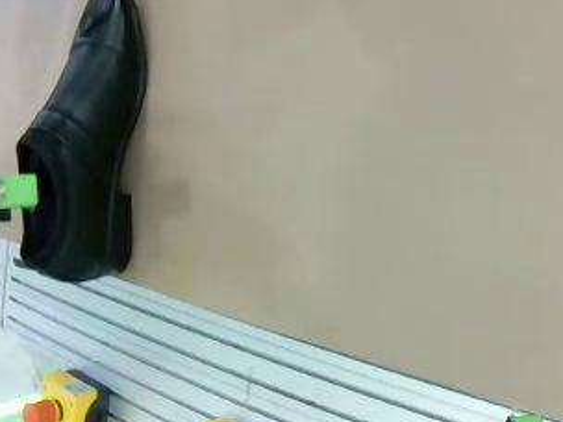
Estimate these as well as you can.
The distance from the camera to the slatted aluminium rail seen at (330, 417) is 0.63 metres.
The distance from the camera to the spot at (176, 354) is 0.75 metres.
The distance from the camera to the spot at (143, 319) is 0.79 metres.
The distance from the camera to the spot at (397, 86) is 0.45 metres.
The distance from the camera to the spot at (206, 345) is 0.73 metres.
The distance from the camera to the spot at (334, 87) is 0.48 metres.
